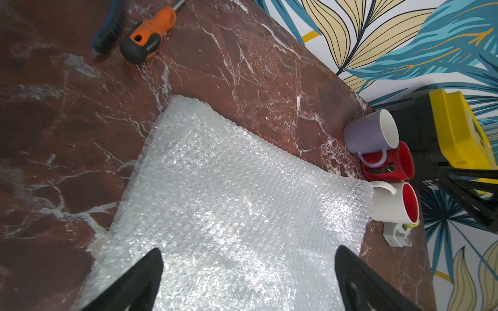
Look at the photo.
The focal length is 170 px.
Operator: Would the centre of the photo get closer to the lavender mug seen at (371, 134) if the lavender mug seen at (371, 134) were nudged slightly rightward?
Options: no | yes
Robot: no
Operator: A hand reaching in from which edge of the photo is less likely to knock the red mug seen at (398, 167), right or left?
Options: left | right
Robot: left
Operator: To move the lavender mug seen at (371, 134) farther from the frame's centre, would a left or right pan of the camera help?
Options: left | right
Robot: left
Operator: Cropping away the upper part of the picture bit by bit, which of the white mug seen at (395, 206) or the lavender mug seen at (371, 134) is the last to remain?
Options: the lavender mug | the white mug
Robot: the white mug
